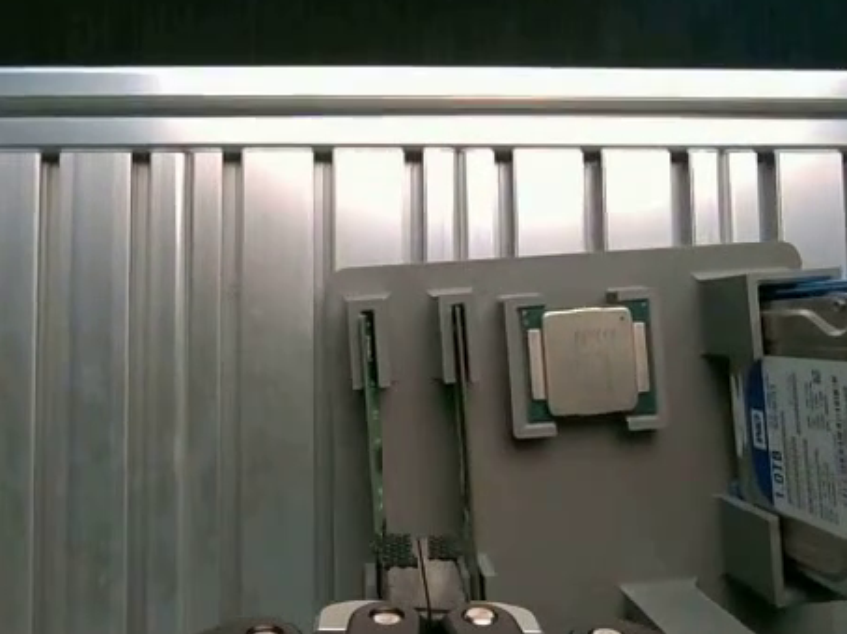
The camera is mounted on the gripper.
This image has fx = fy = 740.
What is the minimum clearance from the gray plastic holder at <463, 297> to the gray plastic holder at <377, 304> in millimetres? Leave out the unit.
16

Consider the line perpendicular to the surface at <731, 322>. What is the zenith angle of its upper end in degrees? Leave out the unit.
89

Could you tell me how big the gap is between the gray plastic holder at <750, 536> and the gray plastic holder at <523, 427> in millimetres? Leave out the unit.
74

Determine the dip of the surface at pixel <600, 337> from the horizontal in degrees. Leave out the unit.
2

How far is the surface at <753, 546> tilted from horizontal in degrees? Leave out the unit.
89

